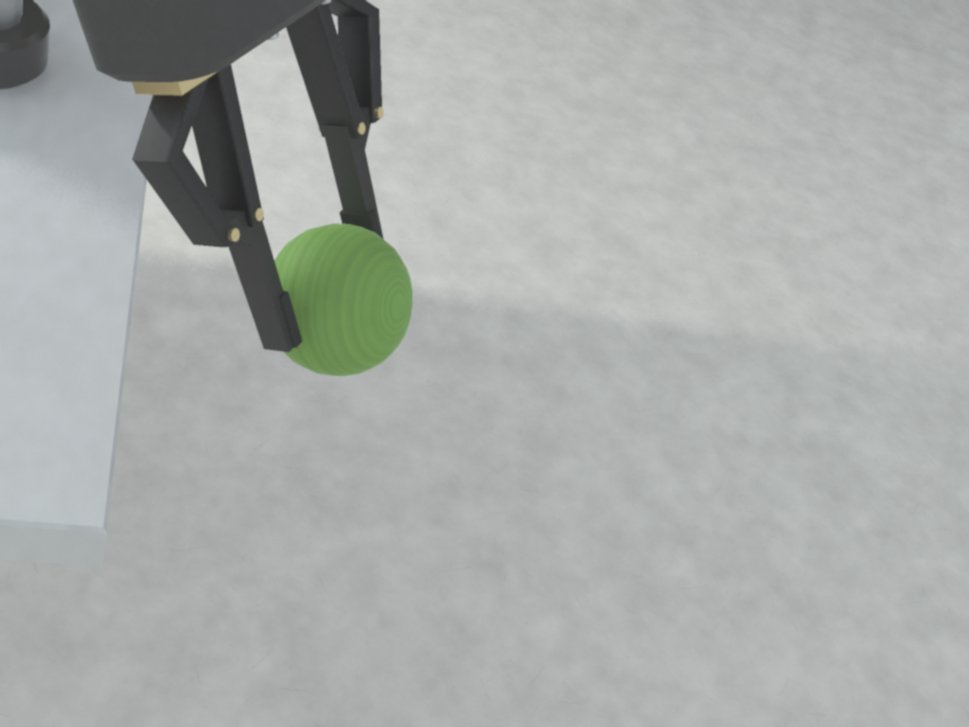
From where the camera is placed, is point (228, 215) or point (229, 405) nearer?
point (228, 215)

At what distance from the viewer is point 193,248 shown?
1.807 metres

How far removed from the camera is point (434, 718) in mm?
1362

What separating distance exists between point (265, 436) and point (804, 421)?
2.665ft

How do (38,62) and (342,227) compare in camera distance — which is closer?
(342,227)

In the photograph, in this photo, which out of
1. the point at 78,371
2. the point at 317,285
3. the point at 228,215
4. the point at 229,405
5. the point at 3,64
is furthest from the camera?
the point at 229,405

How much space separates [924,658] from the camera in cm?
162.3

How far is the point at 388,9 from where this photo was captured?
2479mm

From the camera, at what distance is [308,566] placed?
57.51 inches

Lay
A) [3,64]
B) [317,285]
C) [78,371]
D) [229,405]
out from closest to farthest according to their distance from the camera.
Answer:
1. [317,285]
2. [78,371]
3. [3,64]
4. [229,405]

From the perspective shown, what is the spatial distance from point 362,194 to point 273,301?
70mm

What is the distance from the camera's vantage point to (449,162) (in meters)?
2.149

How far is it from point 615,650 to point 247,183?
1.150m

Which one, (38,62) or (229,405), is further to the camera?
(229,405)

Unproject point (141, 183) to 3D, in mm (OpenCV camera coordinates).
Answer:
(-217, -114, 813)

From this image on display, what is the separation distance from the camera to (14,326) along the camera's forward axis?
2.275ft

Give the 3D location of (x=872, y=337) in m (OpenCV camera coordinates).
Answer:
(0.640, -0.043, 2.119)

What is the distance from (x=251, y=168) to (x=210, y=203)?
24 millimetres

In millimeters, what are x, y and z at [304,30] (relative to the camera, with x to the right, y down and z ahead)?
(-67, -123, 477)

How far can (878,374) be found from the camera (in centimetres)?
204.8

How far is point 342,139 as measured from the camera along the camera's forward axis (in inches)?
19.74

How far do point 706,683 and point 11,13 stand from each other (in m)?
1.060

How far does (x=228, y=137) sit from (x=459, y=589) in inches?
44.01
